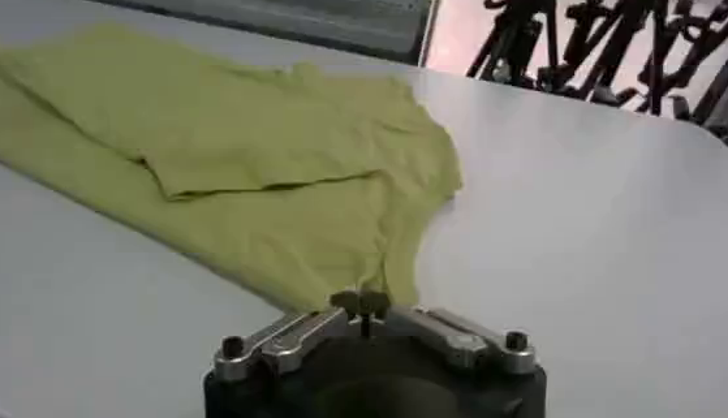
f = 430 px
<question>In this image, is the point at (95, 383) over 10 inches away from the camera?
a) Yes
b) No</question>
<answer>b</answer>
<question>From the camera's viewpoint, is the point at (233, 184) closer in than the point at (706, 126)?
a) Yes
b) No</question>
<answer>a</answer>
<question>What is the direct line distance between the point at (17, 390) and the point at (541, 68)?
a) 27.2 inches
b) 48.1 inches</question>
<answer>b</answer>
